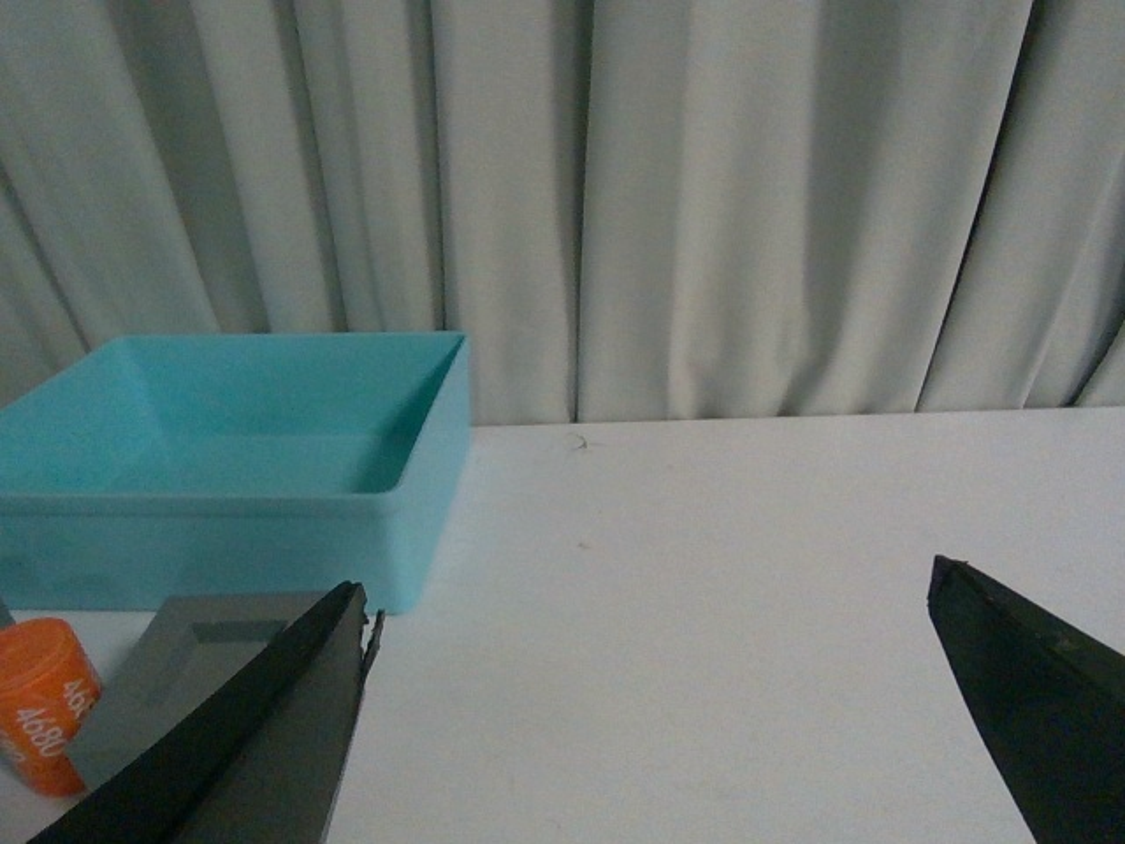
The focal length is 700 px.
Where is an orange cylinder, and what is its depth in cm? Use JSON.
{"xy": [48, 681], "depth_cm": 32.3}
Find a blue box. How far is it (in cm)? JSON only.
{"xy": [213, 465], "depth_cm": 61.1}
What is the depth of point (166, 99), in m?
0.521
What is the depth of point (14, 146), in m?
0.512
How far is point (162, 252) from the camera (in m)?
0.568
